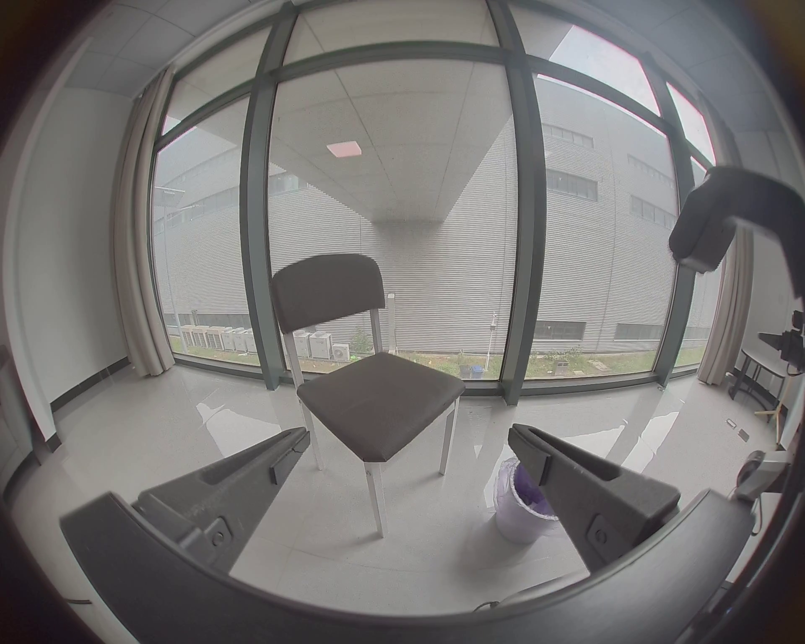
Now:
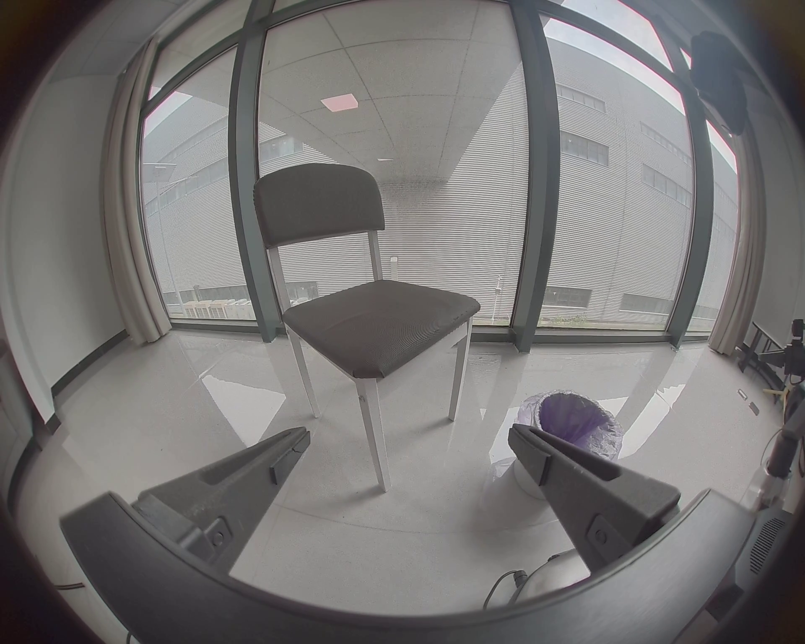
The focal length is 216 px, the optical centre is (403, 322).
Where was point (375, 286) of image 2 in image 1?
[376, 360]
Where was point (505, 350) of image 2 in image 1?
[495, 403]
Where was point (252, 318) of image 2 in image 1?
[255, 363]
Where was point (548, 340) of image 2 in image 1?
[535, 392]
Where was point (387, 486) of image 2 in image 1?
[384, 533]
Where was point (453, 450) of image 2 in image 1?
[442, 501]
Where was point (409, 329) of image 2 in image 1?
[405, 417]
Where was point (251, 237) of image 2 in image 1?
[259, 294]
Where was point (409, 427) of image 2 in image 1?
[404, 481]
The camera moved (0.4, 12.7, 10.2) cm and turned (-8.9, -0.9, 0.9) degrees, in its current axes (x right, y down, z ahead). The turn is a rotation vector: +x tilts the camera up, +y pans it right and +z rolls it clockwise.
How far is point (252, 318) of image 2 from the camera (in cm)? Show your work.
In image 1: (255, 363)
Lens distortion: too large to triangulate
Depth: about 126.1 cm
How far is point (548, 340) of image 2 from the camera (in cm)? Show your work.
In image 1: (535, 392)
Lens distortion: too large to triangulate
Depth: about 108.8 cm
